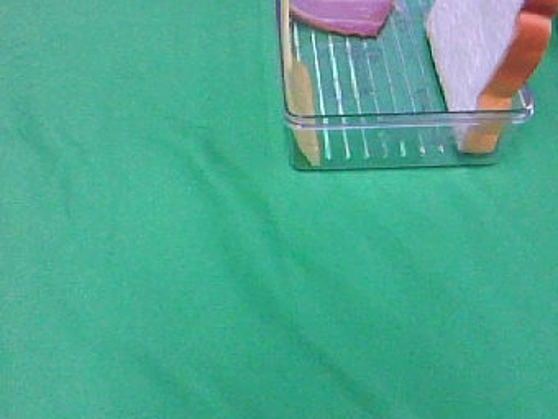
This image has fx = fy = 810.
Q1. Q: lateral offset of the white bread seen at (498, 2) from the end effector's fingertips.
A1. Right: 0.128 meters.

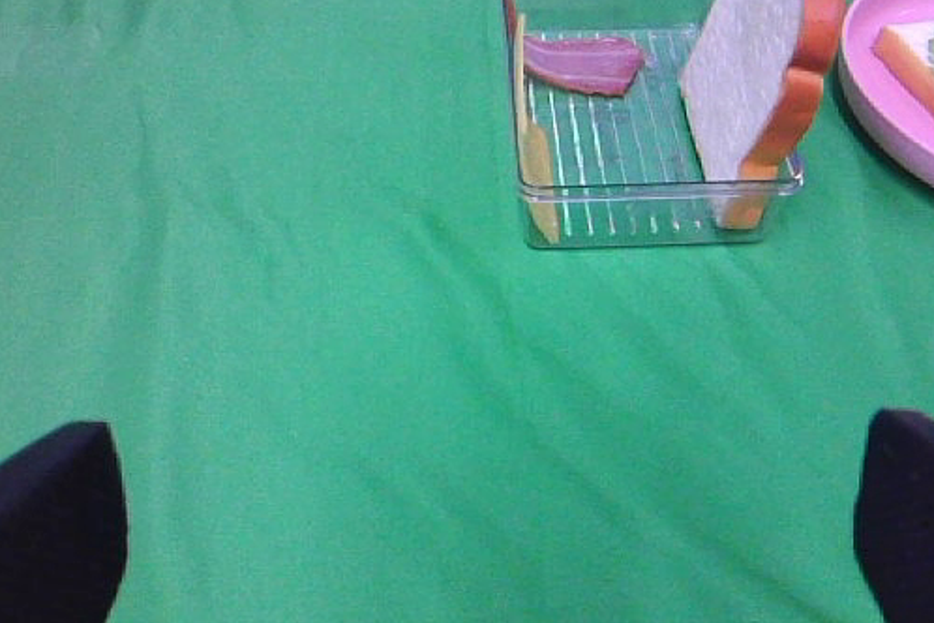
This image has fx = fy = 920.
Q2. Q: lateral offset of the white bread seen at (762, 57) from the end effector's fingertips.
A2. Right: 0.128 meters.

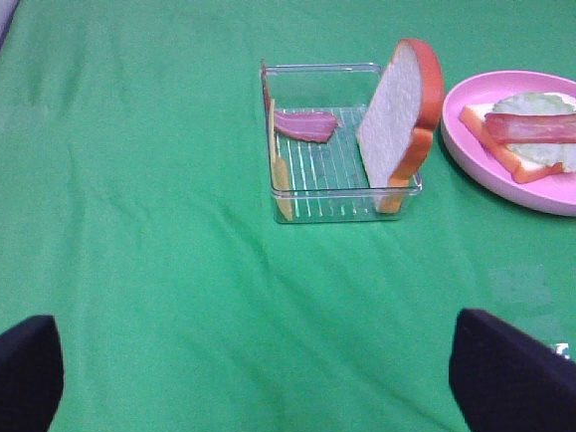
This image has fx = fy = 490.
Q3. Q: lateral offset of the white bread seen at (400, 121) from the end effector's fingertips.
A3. Right: 0.128 meters.

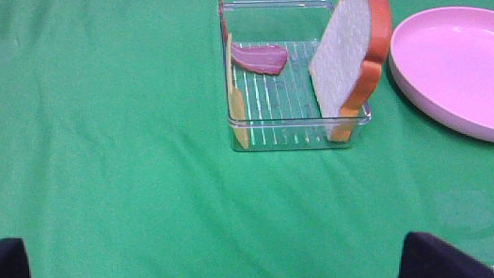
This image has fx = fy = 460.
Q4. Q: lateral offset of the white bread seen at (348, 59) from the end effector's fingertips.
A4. Right: 0.128 meters.

